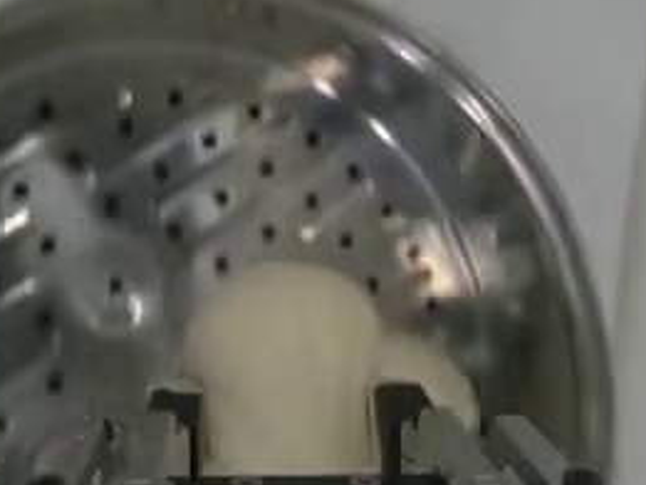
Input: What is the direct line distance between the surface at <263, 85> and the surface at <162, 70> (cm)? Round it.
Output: 4cm
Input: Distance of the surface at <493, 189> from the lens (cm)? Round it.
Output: 33cm
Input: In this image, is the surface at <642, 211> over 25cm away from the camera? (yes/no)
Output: yes
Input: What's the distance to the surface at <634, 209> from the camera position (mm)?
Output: 577mm
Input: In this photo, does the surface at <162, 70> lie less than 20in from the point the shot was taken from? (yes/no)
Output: yes
